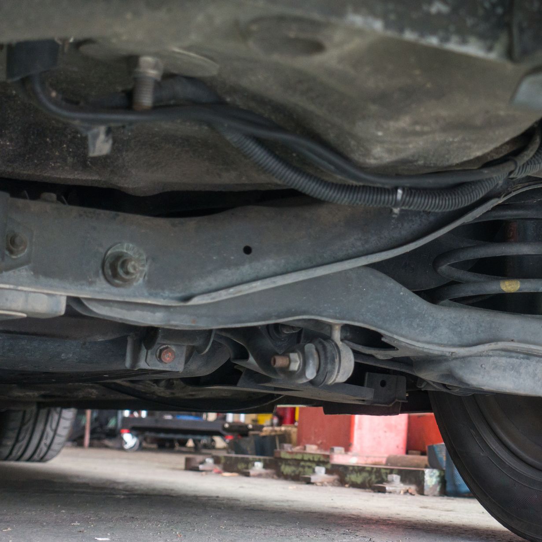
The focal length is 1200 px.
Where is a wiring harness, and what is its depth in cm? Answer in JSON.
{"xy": [310, 149], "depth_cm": 111.8}
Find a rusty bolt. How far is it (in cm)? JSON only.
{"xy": [145, 81], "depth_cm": 104.4}
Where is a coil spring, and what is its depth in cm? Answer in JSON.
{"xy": [492, 251], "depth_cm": 147.4}
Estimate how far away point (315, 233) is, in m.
1.31
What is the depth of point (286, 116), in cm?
111.9
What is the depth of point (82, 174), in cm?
123.2
